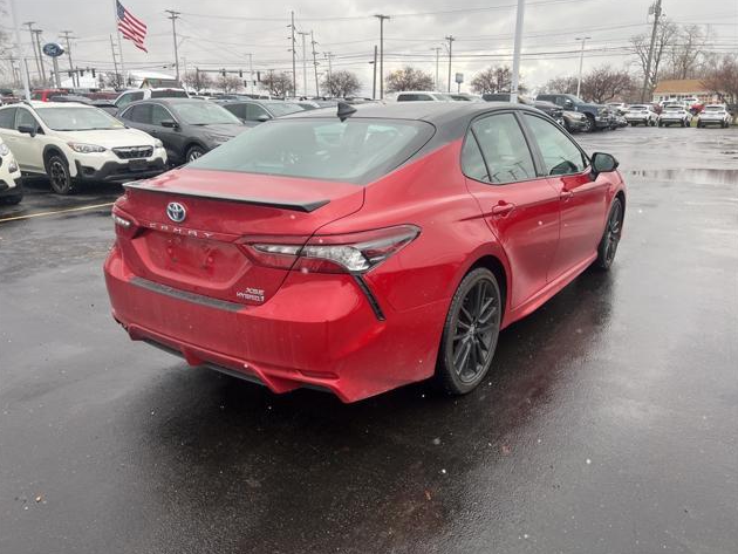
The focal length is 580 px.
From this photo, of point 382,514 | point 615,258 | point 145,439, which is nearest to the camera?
point 382,514

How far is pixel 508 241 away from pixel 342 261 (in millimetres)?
1358

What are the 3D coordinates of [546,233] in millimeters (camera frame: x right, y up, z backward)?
(1194, 292, -3932)

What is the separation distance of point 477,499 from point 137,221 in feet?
7.02

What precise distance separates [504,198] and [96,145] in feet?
29.9

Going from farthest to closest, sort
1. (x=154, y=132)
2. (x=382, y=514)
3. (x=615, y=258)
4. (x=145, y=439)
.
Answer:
(x=154, y=132)
(x=615, y=258)
(x=145, y=439)
(x=382, y=514)

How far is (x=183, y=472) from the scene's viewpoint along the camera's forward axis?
274 cm

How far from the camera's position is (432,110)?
349 centimetres

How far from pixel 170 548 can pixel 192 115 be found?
38.6 ft

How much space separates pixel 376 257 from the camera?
2555mm

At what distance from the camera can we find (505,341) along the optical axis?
4190 mm

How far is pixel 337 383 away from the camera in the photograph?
2.56 metres

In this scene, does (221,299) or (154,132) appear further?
(154,132)

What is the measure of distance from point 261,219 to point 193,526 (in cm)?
131

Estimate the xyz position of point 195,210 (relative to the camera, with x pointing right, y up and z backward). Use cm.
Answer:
(-81, 31, -272)

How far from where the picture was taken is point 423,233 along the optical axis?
279cm

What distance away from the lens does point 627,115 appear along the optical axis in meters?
42.4

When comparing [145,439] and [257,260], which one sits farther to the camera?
[145,439]

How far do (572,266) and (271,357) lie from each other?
2983mm

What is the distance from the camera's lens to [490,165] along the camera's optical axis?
353 cm

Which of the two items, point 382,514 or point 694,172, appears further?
point 694,172

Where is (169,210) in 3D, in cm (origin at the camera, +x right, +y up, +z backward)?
(-97, 32, -283)

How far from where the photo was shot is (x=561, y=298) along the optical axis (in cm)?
512
